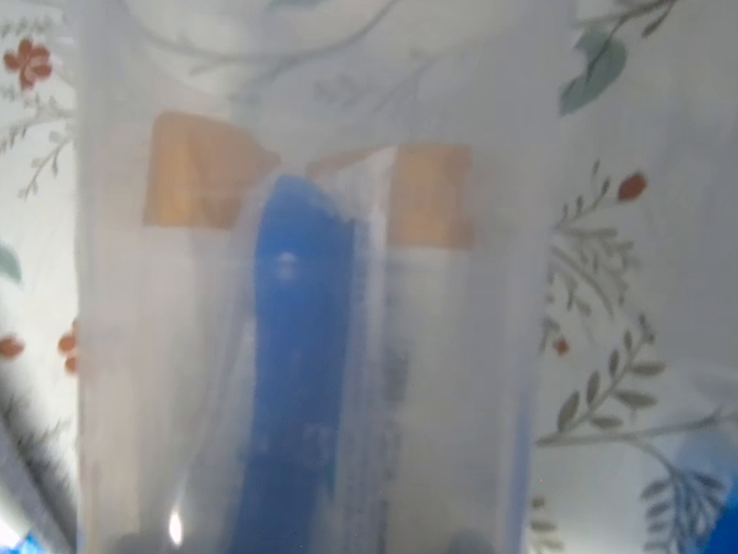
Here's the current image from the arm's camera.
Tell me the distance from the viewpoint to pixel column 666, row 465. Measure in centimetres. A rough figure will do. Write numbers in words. thirteen centimetres
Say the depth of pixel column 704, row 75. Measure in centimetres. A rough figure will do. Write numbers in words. fourteen centimetres
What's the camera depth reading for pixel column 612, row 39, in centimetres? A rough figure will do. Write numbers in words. fourteen centimetres
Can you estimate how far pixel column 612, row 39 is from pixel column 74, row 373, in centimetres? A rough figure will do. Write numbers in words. seventeen centimetres
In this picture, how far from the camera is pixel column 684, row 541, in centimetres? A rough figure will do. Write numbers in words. thirteen centimetres
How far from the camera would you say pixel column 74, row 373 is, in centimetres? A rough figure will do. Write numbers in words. twelve centimetres
